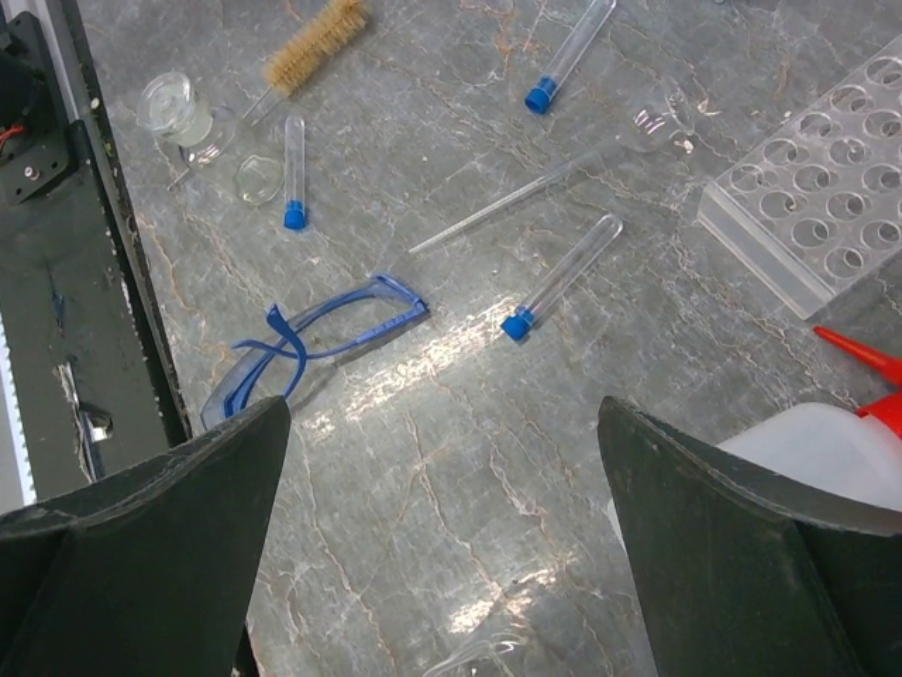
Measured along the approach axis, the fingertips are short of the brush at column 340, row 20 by 33.2 cm.
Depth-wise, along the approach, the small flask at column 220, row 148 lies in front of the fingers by 23.7 cm.
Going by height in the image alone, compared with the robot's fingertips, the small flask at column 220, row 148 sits higher.
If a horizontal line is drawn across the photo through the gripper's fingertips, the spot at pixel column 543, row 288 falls above it.
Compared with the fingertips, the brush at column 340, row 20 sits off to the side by 7.0 cm to the left.
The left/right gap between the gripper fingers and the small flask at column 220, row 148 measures 14.1 cm to the left.
